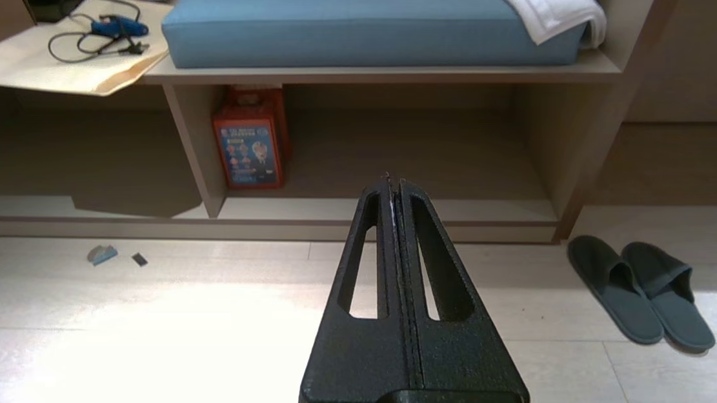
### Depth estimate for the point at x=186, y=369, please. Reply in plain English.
0.774 metres.

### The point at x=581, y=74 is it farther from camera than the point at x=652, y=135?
No.

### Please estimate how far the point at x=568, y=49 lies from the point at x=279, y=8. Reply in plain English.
Roughly 0.495 metres.

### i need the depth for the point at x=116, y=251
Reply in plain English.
0.995 metres from the camera.

